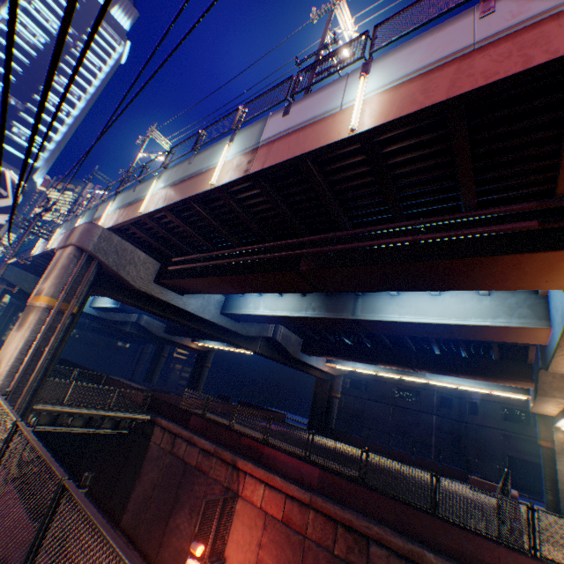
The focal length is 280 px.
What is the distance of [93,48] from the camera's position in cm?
5078

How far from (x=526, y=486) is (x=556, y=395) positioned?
87.8 feet

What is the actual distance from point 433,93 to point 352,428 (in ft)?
165

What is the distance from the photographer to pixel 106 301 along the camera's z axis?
3419 centimetres

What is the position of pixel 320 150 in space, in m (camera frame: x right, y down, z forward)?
(0.96, -3.30, 7.05)

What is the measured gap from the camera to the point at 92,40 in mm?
2270

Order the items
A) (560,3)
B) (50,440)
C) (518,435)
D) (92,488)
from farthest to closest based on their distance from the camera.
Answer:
(518,435) > (50,440) > (92,488) > (560,3)

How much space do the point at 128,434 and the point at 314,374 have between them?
2012cm

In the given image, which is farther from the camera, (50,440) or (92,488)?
(50,440)

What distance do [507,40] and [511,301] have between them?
8994 mm

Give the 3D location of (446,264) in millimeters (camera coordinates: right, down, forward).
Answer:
(4499, -470, 7719)

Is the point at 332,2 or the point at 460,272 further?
the point at 332,2

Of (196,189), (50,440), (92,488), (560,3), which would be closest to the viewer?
(560,3)

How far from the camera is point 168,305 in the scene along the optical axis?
1841cm

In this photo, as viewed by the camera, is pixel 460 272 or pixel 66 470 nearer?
pixel 460 272

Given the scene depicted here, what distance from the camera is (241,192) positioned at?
10000 millimetres

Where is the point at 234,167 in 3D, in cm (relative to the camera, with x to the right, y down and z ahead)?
(-155, -375, 926)

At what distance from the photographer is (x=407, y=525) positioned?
9523 millimetres

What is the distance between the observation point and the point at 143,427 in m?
19.3

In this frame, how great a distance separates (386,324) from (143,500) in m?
17.3

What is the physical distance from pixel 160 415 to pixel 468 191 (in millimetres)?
20933

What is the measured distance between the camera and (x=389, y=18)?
736 cm

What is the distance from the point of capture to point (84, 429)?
1773 centimetres
